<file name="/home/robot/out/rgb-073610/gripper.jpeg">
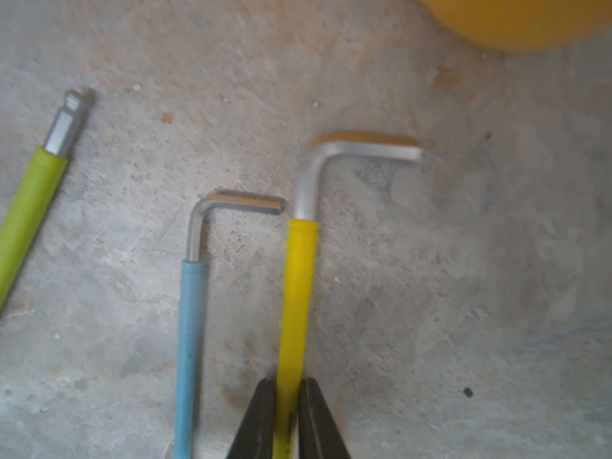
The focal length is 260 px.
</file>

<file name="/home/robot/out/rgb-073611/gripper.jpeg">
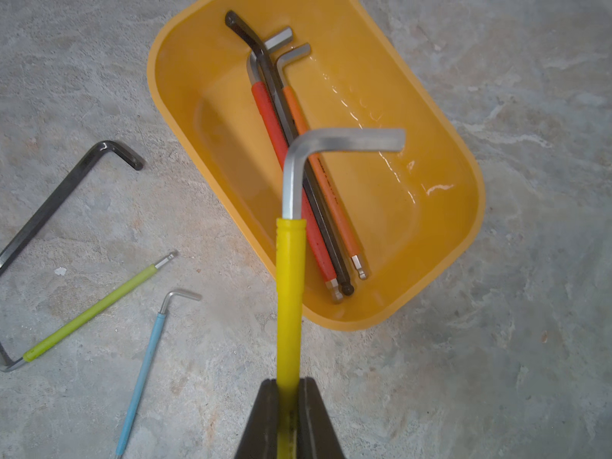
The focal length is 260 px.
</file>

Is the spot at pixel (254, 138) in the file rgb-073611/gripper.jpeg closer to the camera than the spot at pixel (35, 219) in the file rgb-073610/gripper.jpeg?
no
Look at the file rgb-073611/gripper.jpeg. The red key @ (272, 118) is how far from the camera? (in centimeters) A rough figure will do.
24
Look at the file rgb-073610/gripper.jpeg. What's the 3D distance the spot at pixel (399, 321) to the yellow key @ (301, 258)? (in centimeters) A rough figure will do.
4
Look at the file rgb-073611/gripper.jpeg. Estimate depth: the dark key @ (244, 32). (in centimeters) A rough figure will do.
22
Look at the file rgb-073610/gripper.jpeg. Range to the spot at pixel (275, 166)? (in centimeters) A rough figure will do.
9
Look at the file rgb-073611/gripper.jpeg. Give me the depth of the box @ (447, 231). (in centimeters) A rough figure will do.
21
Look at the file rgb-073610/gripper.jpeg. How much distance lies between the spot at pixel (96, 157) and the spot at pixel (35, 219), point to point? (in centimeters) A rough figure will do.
3
